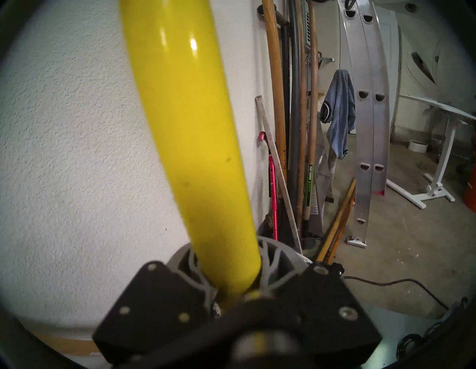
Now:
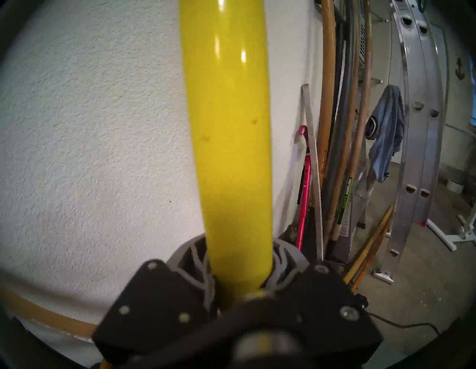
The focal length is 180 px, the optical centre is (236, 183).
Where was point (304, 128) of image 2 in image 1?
[263, 134]
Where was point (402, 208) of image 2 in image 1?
[360, 184]
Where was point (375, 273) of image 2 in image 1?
[348, 240]
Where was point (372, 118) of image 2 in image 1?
[325, 103]
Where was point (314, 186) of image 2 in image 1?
[280, 181]
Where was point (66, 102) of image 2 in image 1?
[74, 182]
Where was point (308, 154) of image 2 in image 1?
[270, 155]
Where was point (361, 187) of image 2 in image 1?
[323, 167]
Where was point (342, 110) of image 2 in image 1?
[294, 112]
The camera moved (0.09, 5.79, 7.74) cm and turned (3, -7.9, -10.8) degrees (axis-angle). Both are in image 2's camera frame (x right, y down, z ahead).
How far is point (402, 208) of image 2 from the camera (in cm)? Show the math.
Same point in image 1: (360, 184)
Lens distortion: too large to triangulate
Depth by eye: about 61.4 cm
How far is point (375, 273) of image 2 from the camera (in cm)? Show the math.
Same point in image 1: (348, 240)
Lens distortion: too large to triangulate
Depth by eye: about 74.6 cm
